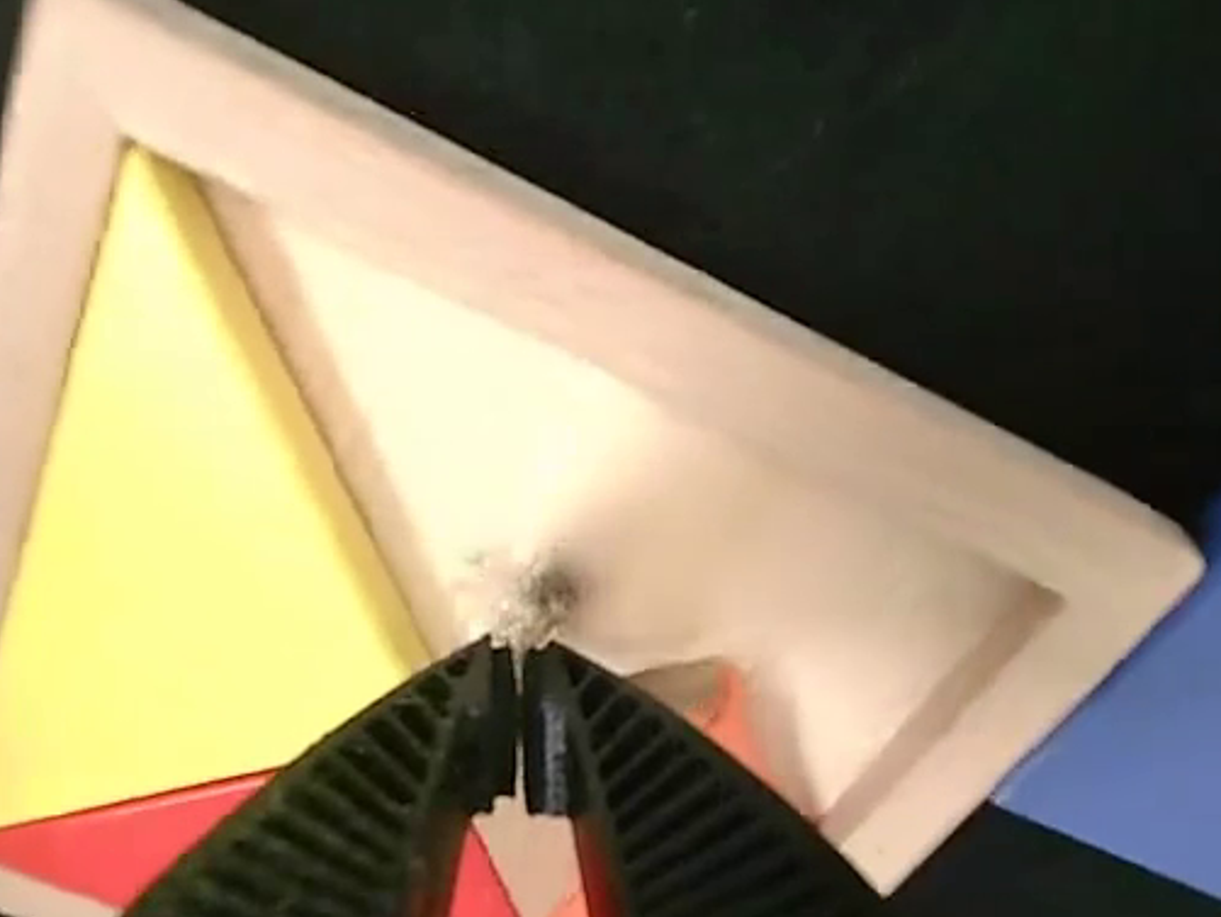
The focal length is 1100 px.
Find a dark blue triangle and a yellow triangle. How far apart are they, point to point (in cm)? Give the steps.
Dark blue triangle: at (1166, 772), depth ≈ 13.1 cm
Yellow triangle: at (207, 614), depth ≈ 12.9 cm
Offset in the image plane ≈ 11.4 cm
Depth offset = 13.1 − 12.9 = 0.2 cm
Distance = √(offset in the image plane² + depth offset²) = √(11.4² + 0.2²) = 11.4 cm
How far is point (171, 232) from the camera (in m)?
0.10
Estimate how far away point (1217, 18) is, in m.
0.10
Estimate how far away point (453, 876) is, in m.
0.11
